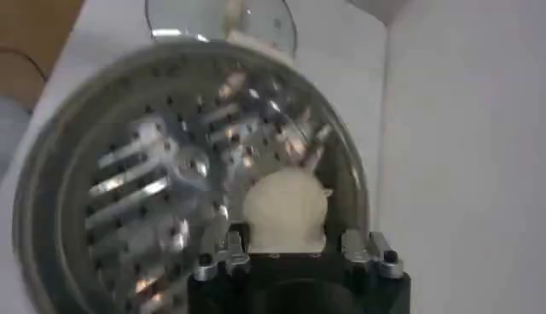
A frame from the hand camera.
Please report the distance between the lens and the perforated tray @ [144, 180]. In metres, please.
0.281 metres
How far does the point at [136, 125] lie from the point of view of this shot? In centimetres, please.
29.0 centimetres
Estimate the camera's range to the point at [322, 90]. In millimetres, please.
583 millimetres
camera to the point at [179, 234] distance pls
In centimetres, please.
28.2 centimetres
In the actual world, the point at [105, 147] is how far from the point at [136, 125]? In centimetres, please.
3.7 centimetres
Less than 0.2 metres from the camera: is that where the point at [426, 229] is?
No
